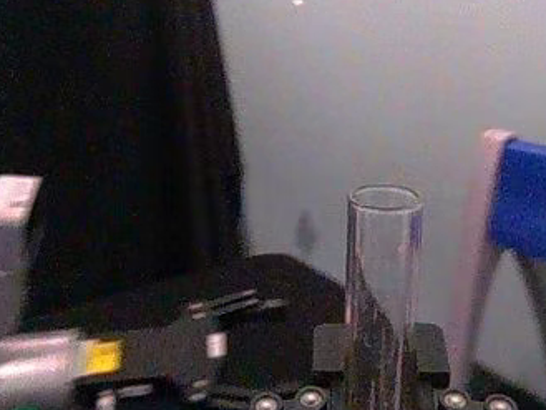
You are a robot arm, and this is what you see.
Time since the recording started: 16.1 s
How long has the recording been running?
16.1 seconds
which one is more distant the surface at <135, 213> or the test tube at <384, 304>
The surface at <135, 213> is deeper.
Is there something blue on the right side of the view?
Yes, there is.
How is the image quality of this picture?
The image is grainy and somewhat blurry, with soft detail in the background.
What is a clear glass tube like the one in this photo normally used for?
It is normally used to hold or mix small amounts of liquid or other samples.
